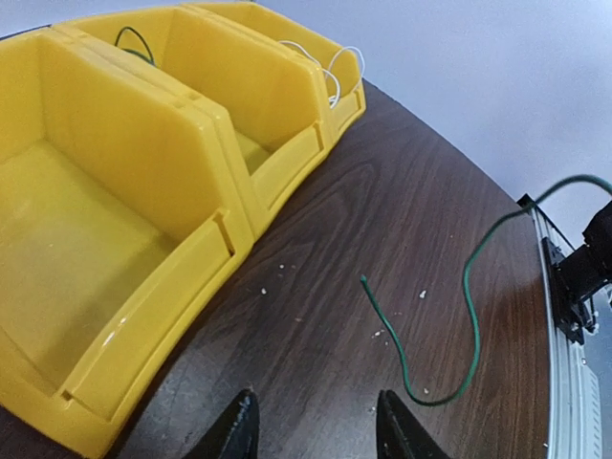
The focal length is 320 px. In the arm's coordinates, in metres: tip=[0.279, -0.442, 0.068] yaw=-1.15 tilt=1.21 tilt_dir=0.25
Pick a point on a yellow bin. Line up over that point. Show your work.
Yellow bin: pixel (124, 227)
Spot straight below the gripper: (268, 429)
Gap right in the image ~ -0.095 m
Gap up in the image ~ 0.086 m
Image right, in the arm's axes = (cos(yaw), sin(yaw)) = (cos(-1.15), sin(-1.15)) = (0.408, -0.913)
Image up, in the arm's axes = (-sin(yaw), cos(yaw)) = (0.913, 0.408)
Move = gap right * image right + gap up * image up = -0.095 * (0.408, -0.913) + 0.086 * (0.913, 0.408) = (0.040, 0.122) m
Target = tip + move = (0.279, -0.442) + (0.040, 0.122) = (0.319, -0.320) m
Length of the move = sqrt(0.040**2 + 0.122**2) = 0.128 m
Already lined up (within 0.02 m)? 0.128 >= 0.02, so no
